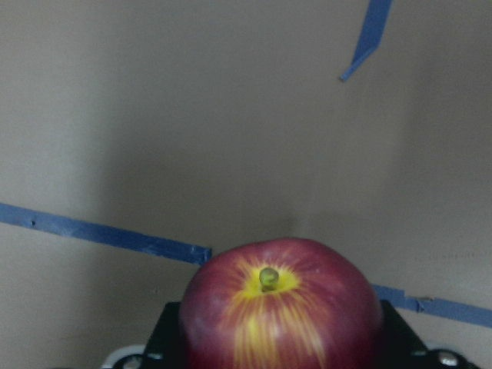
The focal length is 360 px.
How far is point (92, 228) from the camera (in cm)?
17.8
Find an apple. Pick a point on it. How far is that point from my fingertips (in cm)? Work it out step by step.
Where the fingertips would meet: pixel (275, 313), depth: about 16.0 cm
Apple: pixel (282, 303), depth: about 11.1 cm
Ahead = object depth - fingertip depth = 11.1 - 16.0 = -4.9 cm
Right of the fingertips: about -0.2 cm
Down from the fingertips: about -2.1 cm
Total distance = sqrt(ahead^2 + right^2 + down^2) = sqrt((-4.9)^2 + (-0.2)^2 + (-2.1)^2) = 5.3 cm
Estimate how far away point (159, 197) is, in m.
0.175
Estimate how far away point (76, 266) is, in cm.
18.2
